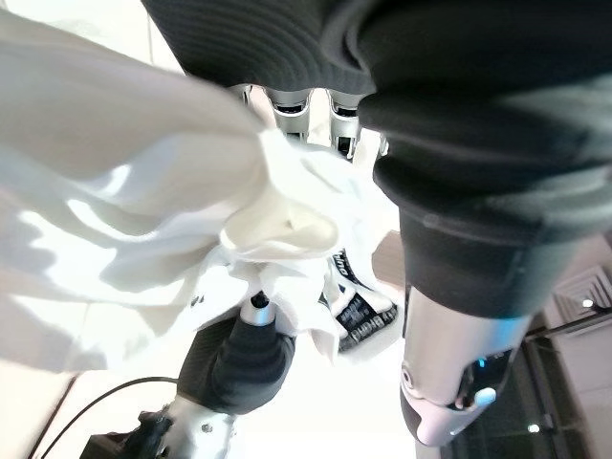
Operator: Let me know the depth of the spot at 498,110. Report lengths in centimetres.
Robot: 4.3 centimetres.
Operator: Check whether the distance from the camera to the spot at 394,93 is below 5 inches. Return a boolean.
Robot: True
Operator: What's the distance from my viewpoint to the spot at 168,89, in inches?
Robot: 3.5 inches.
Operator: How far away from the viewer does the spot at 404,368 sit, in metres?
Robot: 0.093 metres.
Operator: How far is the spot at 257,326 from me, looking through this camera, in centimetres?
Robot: 16.7 centimetres.
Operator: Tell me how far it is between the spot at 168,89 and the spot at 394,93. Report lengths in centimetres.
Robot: 7.0 centimetres.
